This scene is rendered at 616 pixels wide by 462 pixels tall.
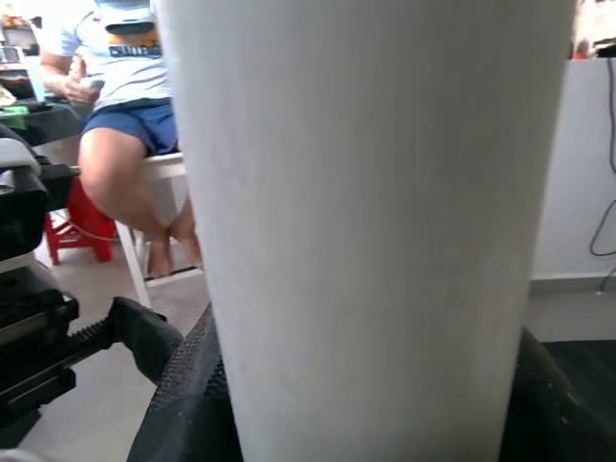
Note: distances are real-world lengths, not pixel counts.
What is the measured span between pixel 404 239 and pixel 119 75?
1235 mm

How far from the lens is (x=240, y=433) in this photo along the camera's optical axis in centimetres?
6.3

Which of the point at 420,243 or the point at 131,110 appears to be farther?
the point at 131,110

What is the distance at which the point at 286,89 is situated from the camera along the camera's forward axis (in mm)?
47

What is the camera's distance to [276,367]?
0.06 metres

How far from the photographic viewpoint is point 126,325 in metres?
0.20

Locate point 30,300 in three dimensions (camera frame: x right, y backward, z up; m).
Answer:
(-0.131, -0.180, -0.034)

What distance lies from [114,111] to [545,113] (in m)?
1.15

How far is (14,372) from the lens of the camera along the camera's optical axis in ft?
0.57

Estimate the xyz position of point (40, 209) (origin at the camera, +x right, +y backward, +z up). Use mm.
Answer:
(-123, -177, 9)

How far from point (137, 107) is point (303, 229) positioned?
1136 millimetres

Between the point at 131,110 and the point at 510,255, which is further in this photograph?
the point at 131,110

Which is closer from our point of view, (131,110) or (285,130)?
(285,130)

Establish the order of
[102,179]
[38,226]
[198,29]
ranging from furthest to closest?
1. [102,179]
2. [38,226]
3. [198,29]

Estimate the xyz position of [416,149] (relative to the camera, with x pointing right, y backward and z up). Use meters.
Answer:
(0.013, -0.048, 0.010)

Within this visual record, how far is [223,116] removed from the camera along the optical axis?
0.05 metres

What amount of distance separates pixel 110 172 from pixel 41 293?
0.85m

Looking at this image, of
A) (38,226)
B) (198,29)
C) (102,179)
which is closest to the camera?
(198,29)

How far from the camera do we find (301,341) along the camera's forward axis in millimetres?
58

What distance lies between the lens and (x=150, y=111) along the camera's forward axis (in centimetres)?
103.4

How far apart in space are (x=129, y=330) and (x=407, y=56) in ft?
0.67

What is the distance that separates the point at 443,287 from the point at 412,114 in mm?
24

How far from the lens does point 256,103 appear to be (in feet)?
0.16
